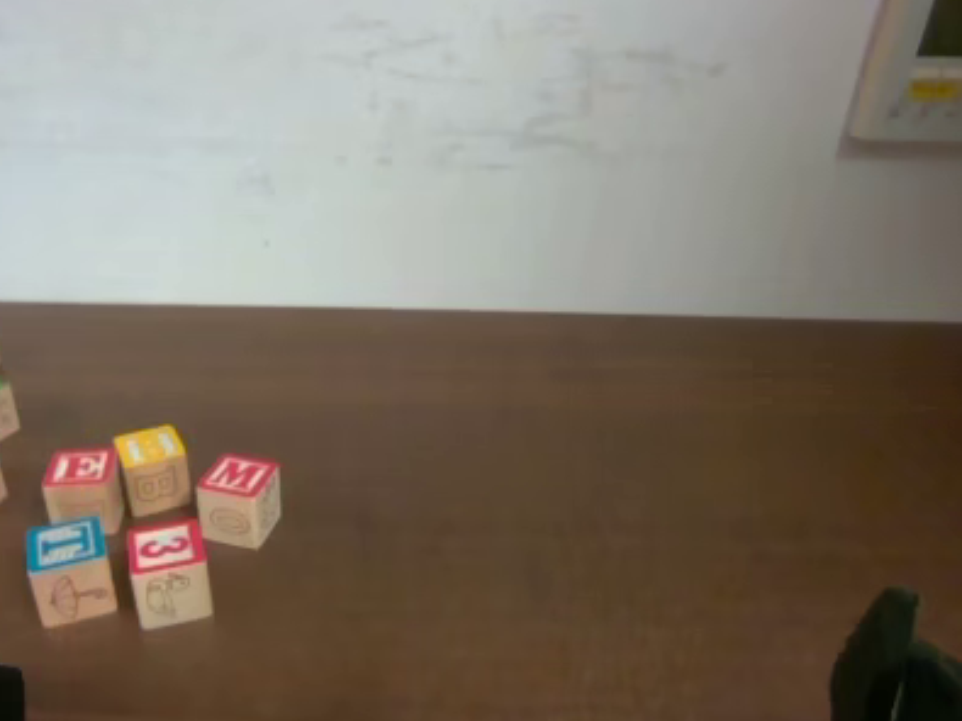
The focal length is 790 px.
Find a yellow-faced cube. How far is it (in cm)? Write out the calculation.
Pixel: (152, 449)
Opposite edges: (125, 477), (187, 463)
Size in pixels = √((187 − 125)² + (477 − 463)²) = 64 px
Real size ≈ 3.0 cm
Depth = focal length × real size ÷ size in pixels = 790 × 3.0 ÷ 64 = 37.0 cm
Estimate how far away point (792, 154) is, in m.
0.570
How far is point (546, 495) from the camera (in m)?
0.416
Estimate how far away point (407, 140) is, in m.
0.566
